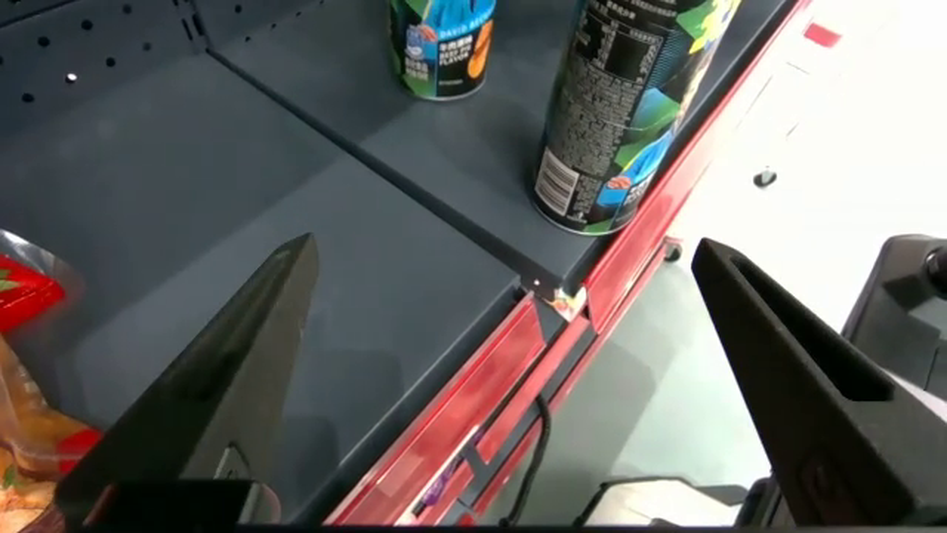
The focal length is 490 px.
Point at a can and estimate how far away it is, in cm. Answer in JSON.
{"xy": [639, 52], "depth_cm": 19.8}
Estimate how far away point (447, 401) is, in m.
0.231
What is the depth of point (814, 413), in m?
0.084
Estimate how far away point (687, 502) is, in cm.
91.3
